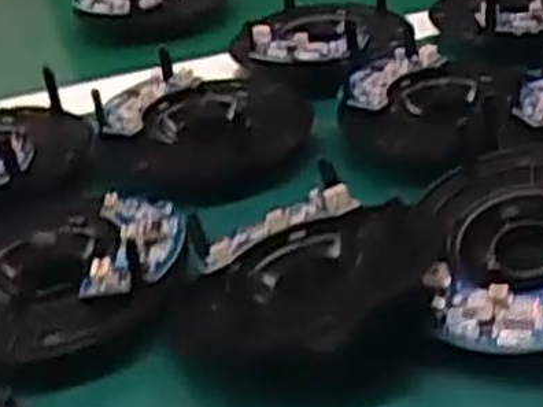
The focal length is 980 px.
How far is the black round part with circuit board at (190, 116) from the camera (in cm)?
46.7
